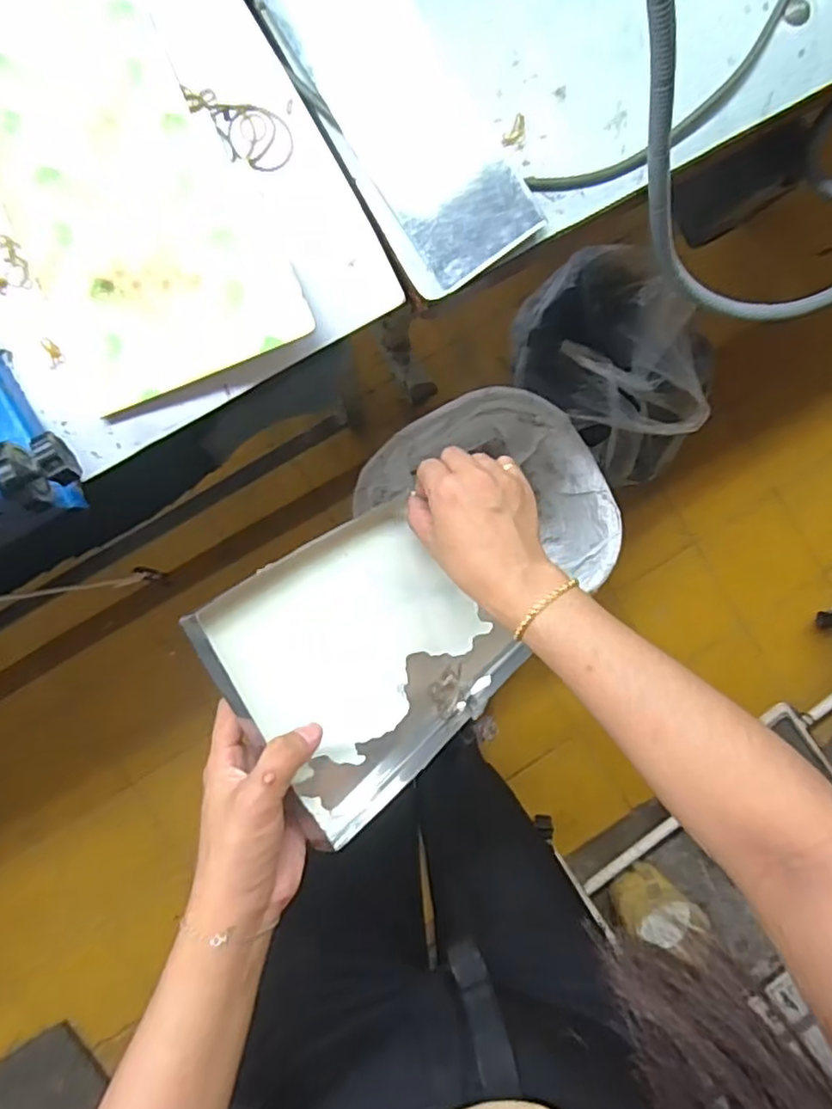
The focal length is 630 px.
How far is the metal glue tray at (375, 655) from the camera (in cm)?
44.3
